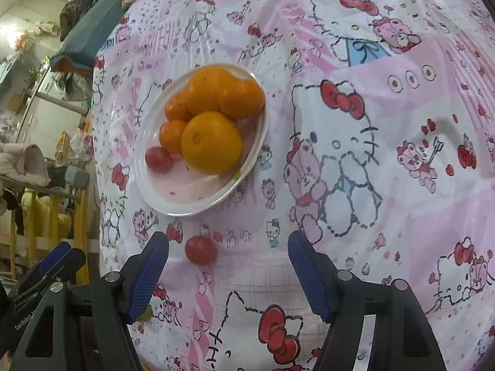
> If you rescaled a life-size picture of the red tomato near x=201, y=251 to the real size of the orange near x=211, y=140, would it get bigger?
Yes.
> Claim one: the red tomato near x=201, y=251 is longer than the orange near x=211, y=140. Claim two: the red tomato near x=201, y=251 is shorter than the orange near x=211, y=140. Which one can be rejected, claim one or claim two?
Claim one.
